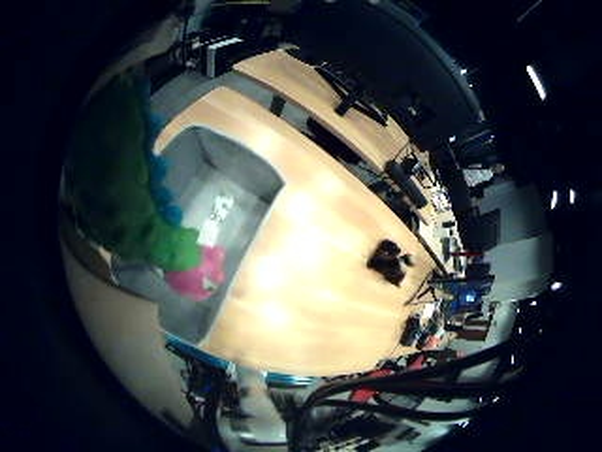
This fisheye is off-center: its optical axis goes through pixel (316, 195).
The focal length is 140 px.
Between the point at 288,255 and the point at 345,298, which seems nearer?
the point at 288,255

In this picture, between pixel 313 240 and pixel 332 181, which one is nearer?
pixel 313 240

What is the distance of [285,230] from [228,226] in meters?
0.148

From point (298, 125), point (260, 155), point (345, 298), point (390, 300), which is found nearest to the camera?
point (260, 155)

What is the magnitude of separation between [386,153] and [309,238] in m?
0.514

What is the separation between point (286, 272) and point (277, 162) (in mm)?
317

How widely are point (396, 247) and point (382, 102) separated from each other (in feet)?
2.019

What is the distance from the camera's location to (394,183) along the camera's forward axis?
56.0 cm

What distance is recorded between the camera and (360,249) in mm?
480

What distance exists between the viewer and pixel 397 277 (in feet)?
1.497

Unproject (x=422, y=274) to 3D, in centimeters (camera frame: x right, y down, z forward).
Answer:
(70.2, 45.3, 72.4)

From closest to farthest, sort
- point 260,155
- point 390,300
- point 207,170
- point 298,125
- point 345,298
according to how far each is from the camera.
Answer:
point 260,155
point 207,170
point 345,298
point 390,300
point 298,125

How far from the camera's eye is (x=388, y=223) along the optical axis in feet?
1.898

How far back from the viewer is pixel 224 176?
33.0 cm

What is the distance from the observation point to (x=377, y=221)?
0.548 meters

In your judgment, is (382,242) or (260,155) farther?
(382,242)

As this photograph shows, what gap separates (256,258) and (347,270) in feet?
0.939

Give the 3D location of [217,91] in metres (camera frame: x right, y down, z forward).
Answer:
(-0.367, -0.425, 0.366)

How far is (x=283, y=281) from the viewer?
0.348m

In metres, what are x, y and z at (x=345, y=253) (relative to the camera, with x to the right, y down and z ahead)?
(0.099, 0.160, 0.450)

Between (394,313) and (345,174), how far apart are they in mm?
670

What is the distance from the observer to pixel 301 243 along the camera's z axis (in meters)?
0.395

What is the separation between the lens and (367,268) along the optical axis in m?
0.478
